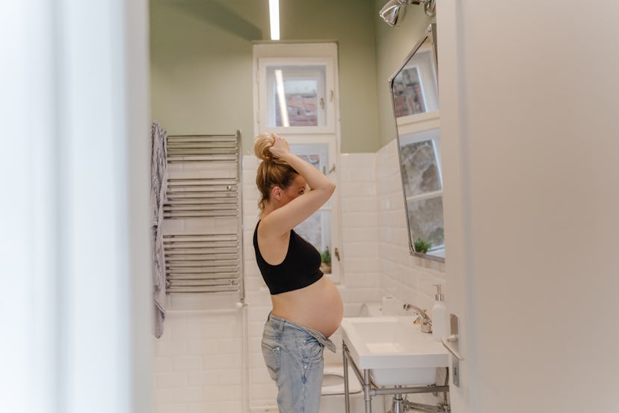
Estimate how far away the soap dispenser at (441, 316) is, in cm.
184.8
